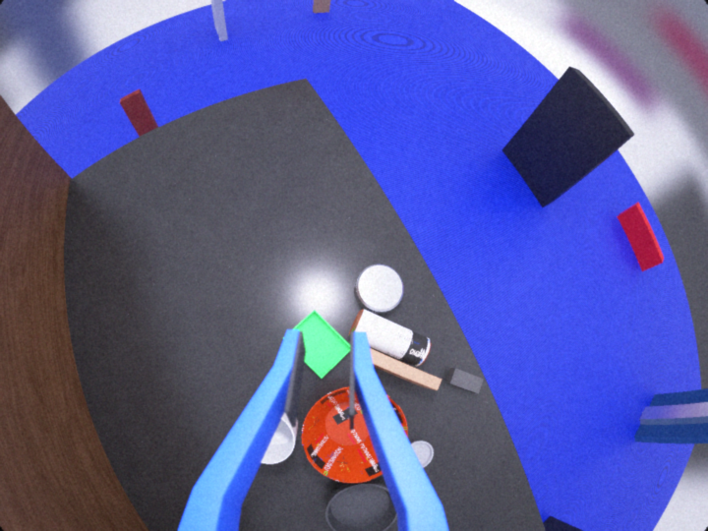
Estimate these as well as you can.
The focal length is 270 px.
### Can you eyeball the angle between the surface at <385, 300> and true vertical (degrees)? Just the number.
90

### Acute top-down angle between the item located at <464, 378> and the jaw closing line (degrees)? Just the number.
24

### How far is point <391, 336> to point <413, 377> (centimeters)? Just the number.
7.4

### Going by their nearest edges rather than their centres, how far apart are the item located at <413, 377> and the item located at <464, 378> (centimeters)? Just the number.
4.1

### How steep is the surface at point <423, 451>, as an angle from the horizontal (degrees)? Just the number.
1

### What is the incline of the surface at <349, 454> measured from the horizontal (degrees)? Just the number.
66

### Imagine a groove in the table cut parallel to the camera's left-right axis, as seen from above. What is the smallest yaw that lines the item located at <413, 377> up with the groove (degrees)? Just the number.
25

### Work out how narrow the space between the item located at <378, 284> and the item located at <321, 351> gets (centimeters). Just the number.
6.4

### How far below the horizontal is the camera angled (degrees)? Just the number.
69

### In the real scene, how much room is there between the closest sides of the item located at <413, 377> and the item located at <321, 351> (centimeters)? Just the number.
1.7

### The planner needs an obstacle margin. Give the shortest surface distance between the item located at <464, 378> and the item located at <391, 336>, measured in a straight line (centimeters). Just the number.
7.2

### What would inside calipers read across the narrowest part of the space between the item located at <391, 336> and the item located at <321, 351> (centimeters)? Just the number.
1.0

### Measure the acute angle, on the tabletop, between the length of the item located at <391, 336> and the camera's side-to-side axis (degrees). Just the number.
24

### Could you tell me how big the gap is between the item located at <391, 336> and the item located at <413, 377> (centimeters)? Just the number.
0.6

